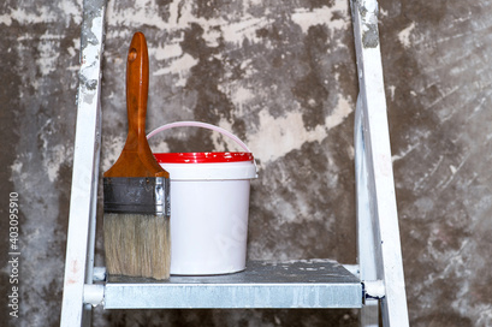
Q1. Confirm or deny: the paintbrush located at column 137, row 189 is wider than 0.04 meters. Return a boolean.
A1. true

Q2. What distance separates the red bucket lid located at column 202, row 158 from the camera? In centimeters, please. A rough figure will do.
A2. 116 centimeters

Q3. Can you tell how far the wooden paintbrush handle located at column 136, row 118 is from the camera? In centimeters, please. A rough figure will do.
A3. 112 centimeters

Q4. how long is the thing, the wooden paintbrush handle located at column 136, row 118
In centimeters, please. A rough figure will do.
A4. 16 centimeters

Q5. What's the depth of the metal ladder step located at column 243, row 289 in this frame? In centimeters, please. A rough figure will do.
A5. 108 centimeters

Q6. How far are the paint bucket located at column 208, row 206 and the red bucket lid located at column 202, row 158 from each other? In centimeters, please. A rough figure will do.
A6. 6 centimeters

